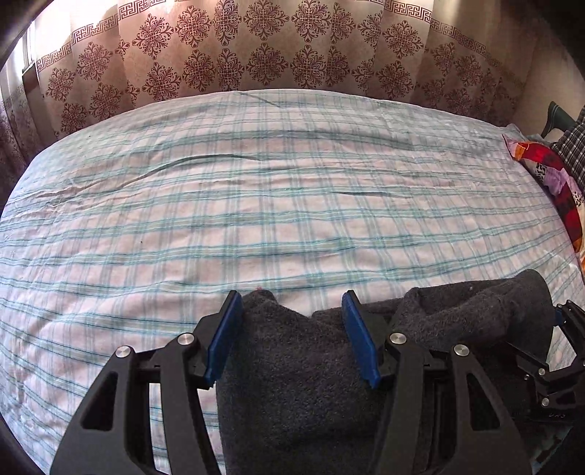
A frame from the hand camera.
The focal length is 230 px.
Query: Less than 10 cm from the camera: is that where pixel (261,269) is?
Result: No
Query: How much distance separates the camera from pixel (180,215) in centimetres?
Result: 20.5 cm
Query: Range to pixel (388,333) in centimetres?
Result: 7.9 cm
